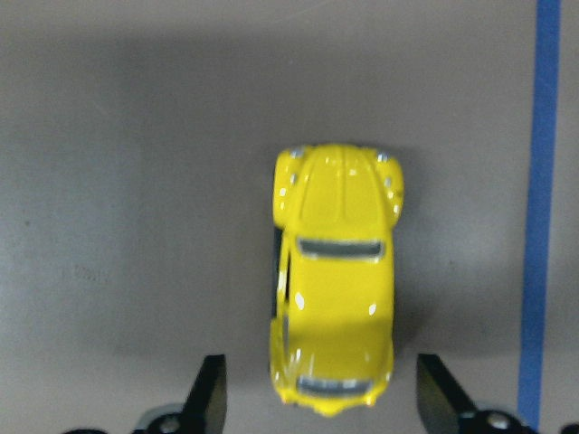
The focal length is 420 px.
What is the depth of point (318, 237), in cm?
14.5
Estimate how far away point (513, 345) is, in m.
0.179
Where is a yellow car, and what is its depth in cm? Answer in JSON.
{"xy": [338, 193], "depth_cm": 14.7}
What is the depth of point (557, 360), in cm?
18.0
